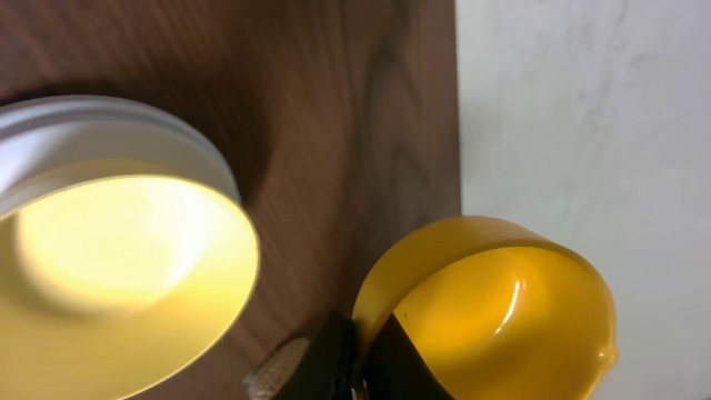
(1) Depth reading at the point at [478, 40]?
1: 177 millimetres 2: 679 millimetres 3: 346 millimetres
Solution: 3
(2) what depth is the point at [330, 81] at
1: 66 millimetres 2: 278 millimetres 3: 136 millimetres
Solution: 2
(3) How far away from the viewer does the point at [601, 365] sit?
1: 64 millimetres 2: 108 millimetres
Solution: 2
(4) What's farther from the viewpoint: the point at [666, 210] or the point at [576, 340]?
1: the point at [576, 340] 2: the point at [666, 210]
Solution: 2
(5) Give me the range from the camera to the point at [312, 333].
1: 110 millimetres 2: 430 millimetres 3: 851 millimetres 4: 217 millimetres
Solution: 2
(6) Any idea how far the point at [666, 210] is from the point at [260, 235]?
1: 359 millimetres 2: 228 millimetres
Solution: 1
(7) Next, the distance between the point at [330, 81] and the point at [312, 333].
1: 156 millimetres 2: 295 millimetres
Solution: 2
